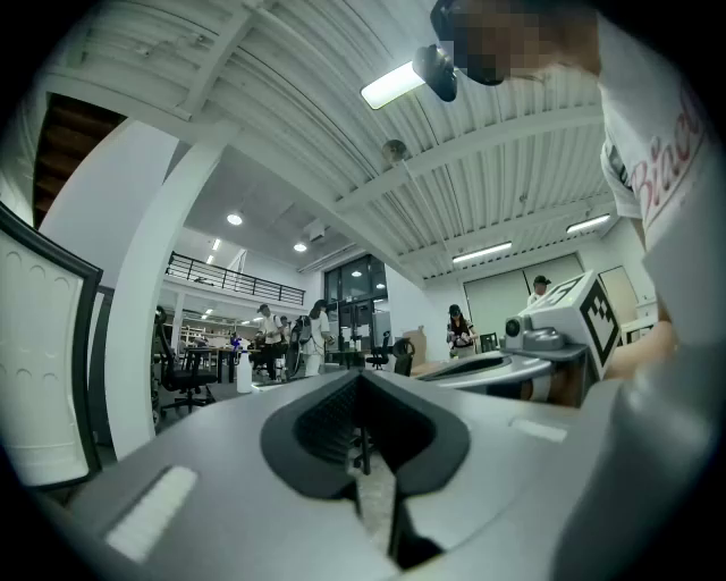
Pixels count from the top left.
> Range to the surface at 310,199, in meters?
1.674 meters.
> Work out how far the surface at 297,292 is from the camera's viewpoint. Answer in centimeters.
750.2 centimeters.
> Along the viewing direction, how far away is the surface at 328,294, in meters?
7.234 meters.
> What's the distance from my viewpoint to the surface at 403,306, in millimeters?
5206 millimeters.
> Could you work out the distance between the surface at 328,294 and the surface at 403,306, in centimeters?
341.4 centimeters.
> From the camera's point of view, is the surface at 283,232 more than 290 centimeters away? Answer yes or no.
Yes.
